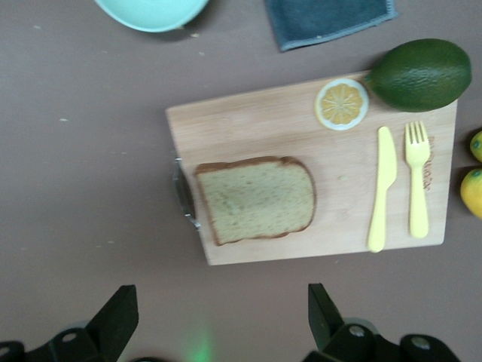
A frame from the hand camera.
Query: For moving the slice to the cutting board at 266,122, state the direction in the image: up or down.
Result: up
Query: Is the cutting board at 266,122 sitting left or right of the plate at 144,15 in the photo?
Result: right
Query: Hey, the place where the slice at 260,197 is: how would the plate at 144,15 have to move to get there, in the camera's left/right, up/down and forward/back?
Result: 0.124m to the right, 0.194m down, 0.074m forward
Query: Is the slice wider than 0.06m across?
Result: yes
